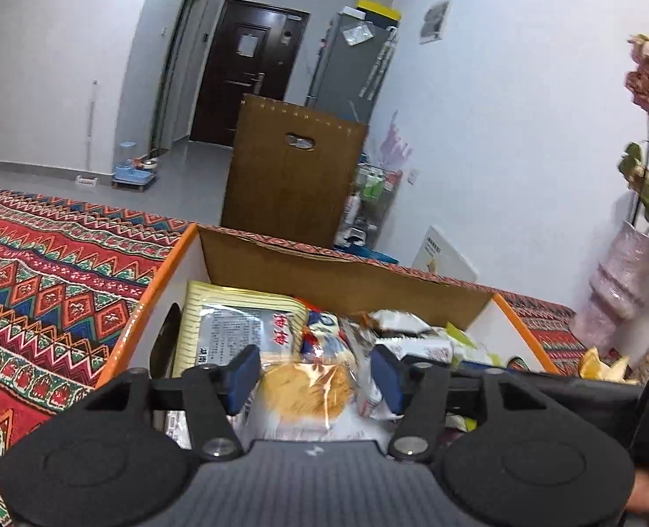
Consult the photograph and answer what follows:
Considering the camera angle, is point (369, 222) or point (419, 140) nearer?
point (419, 140)

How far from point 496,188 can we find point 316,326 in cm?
103.8

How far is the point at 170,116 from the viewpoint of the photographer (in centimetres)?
322.6

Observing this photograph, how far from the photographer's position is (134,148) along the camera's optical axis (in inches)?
94.78

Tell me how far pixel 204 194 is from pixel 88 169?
104.2 cm

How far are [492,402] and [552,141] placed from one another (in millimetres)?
1040

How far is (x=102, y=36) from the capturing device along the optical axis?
1553 mm

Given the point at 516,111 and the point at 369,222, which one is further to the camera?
the point at 369,222

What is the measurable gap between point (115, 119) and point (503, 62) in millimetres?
2490

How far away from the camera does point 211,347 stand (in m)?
0.20

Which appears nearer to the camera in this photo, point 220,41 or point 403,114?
point 403,114

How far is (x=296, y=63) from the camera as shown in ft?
12.36

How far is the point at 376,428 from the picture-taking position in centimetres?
16.6

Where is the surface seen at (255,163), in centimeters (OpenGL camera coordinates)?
(-20.4, 29.9, -92.9)

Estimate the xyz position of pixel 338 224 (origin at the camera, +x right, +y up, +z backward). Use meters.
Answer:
(0.046, 0.124, -1.034)

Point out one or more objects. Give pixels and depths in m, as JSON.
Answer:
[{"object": "patterned tablecloth", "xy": [43, 286], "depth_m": 0.224}, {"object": "orange-rimmed cardboard box", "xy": [153, 293], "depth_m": 0.175}, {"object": "oat-crisp packet", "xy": [306, 396], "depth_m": 0.172}]

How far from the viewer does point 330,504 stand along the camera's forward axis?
43 mm

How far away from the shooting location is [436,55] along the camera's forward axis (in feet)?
5.13
